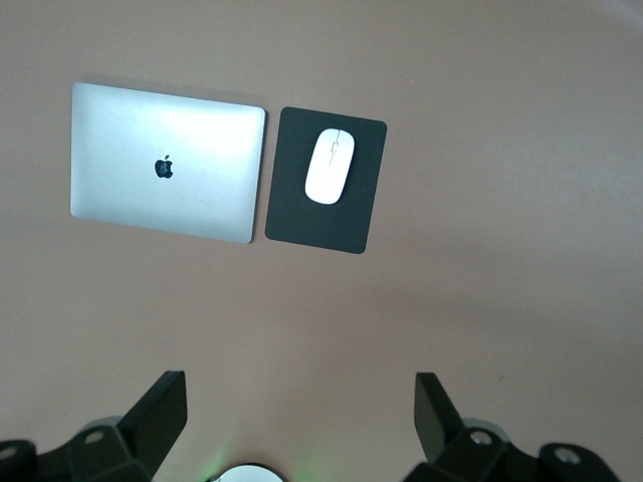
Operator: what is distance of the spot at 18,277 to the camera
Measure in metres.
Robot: 0.666 metres
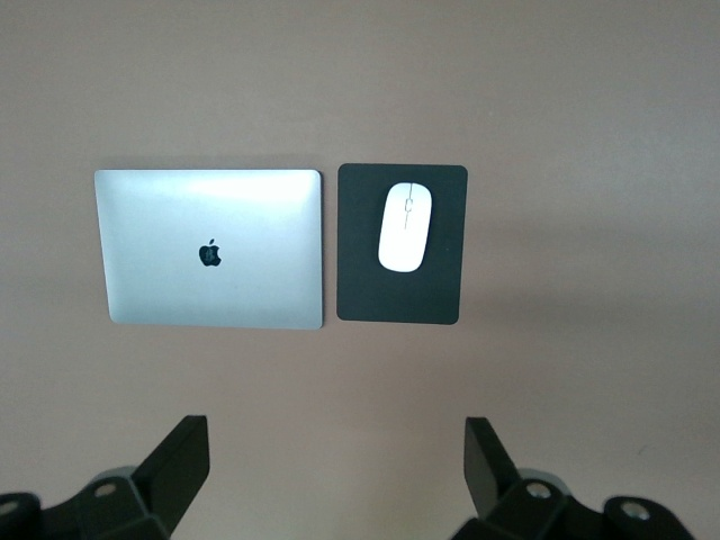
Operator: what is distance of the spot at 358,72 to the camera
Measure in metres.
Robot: 0.533 metres
